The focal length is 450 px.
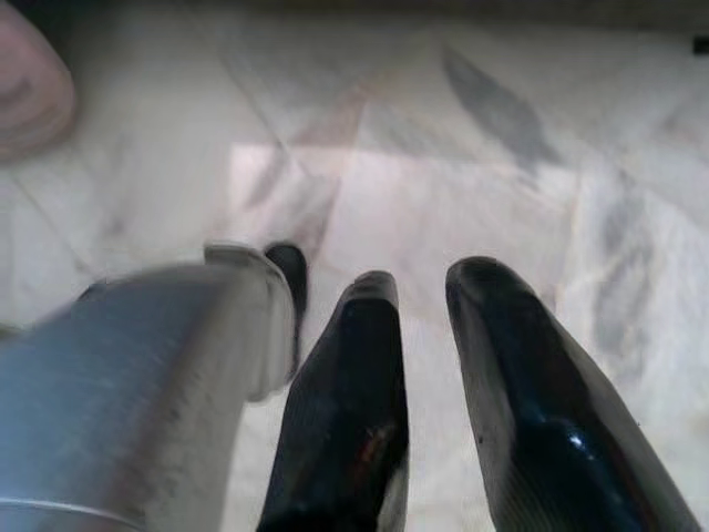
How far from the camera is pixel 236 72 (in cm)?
61.9

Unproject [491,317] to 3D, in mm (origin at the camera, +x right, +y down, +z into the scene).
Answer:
(22, 10, 70)

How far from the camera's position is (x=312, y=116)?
61.4cm

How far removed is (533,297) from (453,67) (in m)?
0.63

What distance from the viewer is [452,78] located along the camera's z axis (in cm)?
62.6

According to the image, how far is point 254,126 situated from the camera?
2.010ft

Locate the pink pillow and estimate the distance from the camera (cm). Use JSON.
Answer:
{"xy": [28, 90], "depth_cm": 47.0}

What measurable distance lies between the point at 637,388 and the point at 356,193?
516mm

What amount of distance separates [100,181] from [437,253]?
48.0 cm

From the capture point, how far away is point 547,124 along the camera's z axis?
0.64 m

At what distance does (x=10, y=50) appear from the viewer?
0.43 m

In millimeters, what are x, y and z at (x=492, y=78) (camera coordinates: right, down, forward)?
(195, -254, 631)

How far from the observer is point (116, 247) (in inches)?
24.24

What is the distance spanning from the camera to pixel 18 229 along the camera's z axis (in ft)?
1.99

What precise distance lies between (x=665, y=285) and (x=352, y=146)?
1.665ft
